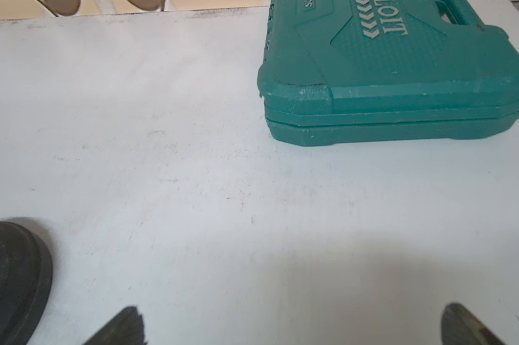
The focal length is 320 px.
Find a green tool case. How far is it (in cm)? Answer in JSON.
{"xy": [390, 63], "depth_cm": 22.8}
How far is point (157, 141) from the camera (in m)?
0.273
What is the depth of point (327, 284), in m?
0.186
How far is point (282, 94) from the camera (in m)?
0.223
